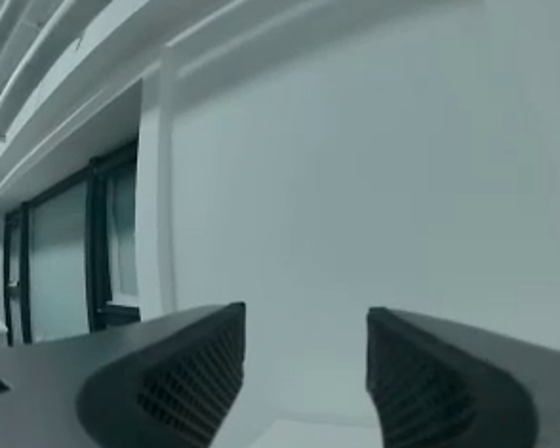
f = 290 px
Compared with the point at column 479, row 145, the point at column 168, row 290 is farther from the lens by 385 mm.
In camera coordinates, the point at column 284, row 40 has a depth of 641 mm.
In camera coordinates, the point at column 218, row 197 has a depth of 730 mm.
As the crow flies, the point at column 479, row 145 to the point at column 284, row 40 is 532 mm.
The real-world distance between the point at column 218, row 197 and the point at column 458, row 203 is approximately 547 mm.
From where the picture was taken, the point at column 448, row 84 is about 441 mm away.
